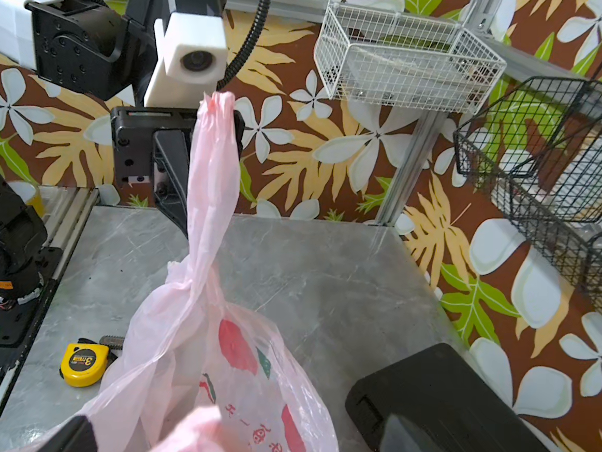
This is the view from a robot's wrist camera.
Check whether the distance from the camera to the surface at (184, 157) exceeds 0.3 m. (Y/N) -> N
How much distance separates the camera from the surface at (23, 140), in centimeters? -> 64.8 cm
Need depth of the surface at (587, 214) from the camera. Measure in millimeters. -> 523 mm
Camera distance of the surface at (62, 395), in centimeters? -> 41.6 cm
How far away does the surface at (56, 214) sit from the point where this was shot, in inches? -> 26.0 in
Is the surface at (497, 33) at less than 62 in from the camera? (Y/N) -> Y
